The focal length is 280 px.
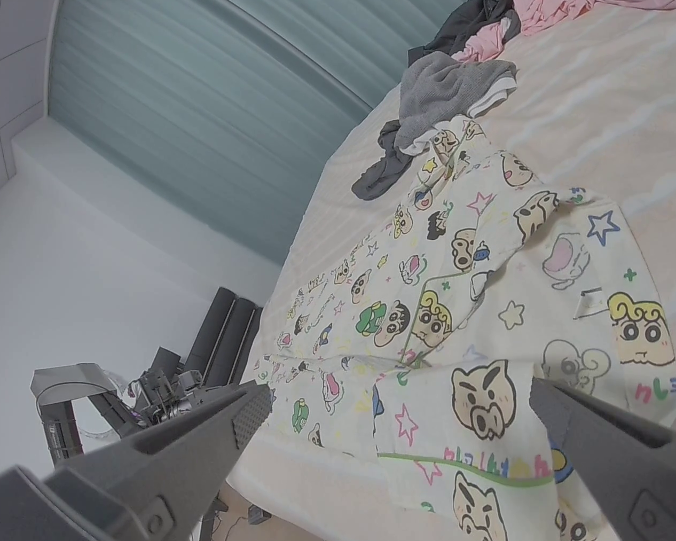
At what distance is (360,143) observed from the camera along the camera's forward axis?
37.45 inches

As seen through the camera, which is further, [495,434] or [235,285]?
[235,285]

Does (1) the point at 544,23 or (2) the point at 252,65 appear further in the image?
(2) the point at 252,65

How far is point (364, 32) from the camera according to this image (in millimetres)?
1117

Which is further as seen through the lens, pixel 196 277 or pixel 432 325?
pixel 196 277

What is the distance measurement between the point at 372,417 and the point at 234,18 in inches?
72.84

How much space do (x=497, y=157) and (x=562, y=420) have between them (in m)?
0.251

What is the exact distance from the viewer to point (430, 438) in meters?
0.148

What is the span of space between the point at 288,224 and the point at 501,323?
2.203m

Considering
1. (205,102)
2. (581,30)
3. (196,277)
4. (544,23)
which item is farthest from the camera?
(196,277)

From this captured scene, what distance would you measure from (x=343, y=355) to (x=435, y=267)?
6.53 inches

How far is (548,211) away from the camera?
156 millimetres

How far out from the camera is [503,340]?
0.171 m

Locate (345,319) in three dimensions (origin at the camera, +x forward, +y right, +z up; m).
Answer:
(0.402, 0.010, -0.071)

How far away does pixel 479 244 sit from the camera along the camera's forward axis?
21.4cm

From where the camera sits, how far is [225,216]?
2.286 metres

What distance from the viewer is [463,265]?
0.750 feet

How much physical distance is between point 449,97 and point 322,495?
1.822 ft

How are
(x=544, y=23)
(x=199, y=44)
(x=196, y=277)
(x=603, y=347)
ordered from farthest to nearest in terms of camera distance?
(x=196, y=277), (x=199, y=44), (x=544, y=23), (x=603, y=347)

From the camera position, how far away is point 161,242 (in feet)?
6.875

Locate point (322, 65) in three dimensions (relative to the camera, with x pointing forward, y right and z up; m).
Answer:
(1.285, -0.128, 1.099)

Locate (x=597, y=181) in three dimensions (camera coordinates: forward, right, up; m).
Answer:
(0.147, 0.196, 0.067)

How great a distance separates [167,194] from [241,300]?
1094 millimetres
